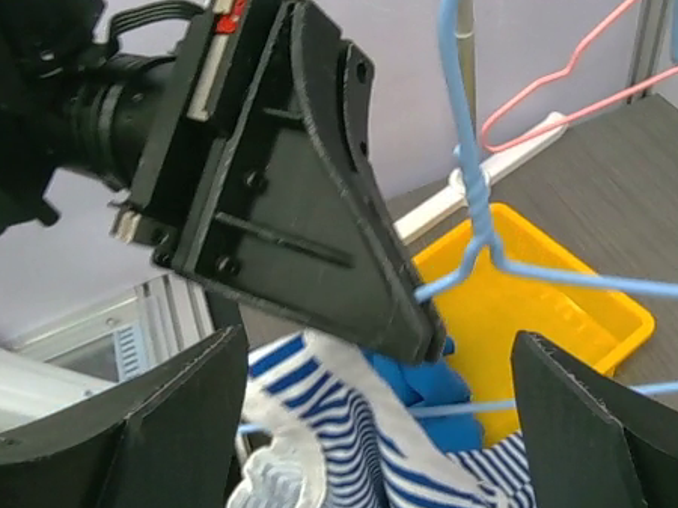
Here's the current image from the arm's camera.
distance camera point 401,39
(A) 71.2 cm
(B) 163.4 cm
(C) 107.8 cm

A

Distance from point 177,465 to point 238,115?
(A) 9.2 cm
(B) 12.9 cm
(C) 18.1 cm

B

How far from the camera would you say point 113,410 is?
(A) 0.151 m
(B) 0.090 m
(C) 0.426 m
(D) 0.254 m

B

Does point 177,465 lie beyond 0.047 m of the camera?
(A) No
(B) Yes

B

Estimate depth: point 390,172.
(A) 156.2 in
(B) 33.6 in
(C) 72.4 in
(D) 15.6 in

B

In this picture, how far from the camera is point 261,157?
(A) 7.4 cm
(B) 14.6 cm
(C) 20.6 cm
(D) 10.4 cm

C

